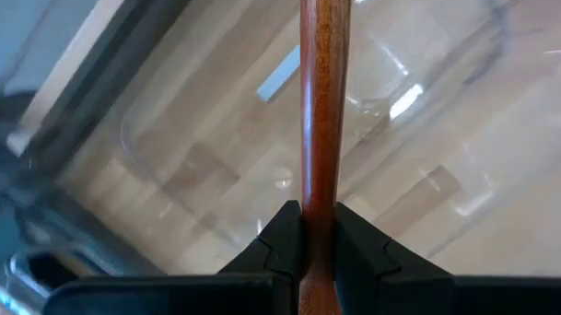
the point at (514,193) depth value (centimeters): 20.1
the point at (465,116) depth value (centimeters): 19.3
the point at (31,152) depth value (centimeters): 22.6
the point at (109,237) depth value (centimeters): 24.3
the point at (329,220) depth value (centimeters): 8.8
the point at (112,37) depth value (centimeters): 20.6
